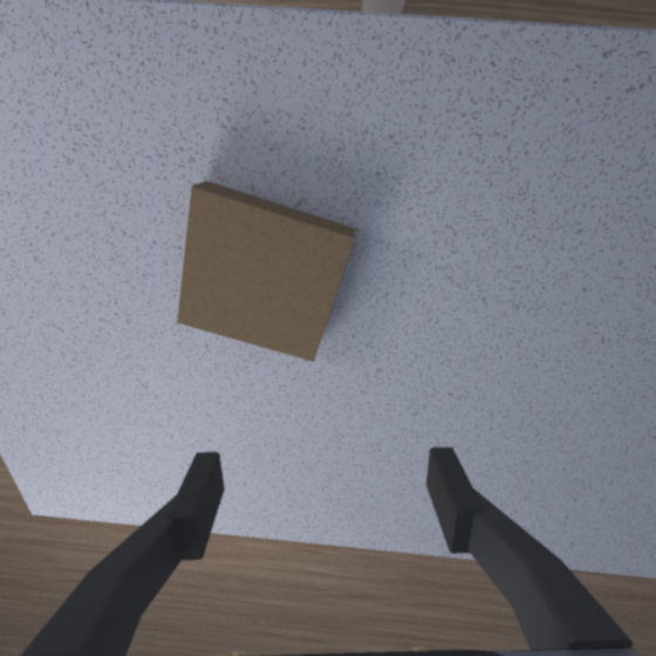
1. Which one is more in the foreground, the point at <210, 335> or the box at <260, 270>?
box at <260, 270>
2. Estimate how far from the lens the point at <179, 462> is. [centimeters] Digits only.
48.0
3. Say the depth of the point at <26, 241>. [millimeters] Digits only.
346
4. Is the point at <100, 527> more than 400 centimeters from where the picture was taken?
No.
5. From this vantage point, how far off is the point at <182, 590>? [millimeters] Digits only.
2298
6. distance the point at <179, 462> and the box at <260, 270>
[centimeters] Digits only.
31.4
